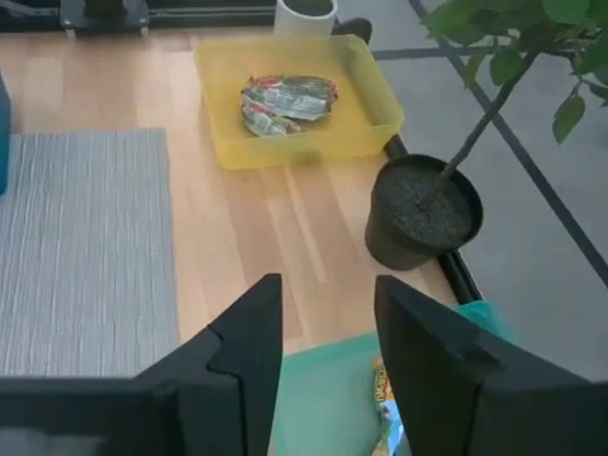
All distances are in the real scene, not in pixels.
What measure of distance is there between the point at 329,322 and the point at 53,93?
1.578 feet

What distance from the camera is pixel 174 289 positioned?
1.422ft

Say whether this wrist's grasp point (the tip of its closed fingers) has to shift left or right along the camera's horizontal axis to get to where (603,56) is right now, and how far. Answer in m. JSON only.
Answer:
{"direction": "right", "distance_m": 0.154}

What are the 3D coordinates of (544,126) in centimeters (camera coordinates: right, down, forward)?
(121.1, -51.6, 208.9)

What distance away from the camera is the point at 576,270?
5.425 ft

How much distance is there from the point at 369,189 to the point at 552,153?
72.53 inches

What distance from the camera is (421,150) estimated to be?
183.5 cm

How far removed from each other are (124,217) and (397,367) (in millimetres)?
445

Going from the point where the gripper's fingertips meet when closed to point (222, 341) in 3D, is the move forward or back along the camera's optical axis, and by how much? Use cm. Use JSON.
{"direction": "back", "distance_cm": 4.3}

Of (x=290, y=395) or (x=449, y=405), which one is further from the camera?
(x=290, y=395)

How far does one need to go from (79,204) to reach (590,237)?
6.457ft

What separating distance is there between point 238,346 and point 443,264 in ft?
1.576

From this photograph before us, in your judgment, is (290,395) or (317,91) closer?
(290,395)

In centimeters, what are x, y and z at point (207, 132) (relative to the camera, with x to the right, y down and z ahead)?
(-13.4, -13.2, 55.3)

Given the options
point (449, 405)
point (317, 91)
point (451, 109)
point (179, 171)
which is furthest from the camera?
point (451, 109)

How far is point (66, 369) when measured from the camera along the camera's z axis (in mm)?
375

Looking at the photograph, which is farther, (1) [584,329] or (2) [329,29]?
(1) [584,329]

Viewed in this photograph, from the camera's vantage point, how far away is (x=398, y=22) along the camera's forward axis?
2339mm

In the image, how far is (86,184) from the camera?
0.479m

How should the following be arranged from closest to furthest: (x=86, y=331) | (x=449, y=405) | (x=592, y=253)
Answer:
(x=449, y=405) < (x=86, y=331) < (x=592, y=253)

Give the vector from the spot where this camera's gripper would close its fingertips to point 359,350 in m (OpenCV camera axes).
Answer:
(0.052, 0.112, 0.325)

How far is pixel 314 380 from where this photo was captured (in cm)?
41.3

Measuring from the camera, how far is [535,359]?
0.064m

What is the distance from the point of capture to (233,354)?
62 millimetres

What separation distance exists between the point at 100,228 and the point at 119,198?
0.045 metres

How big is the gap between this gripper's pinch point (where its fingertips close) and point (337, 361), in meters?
0.341

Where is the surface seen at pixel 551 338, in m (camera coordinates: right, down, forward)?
(0.875, 0.392, 1.467)
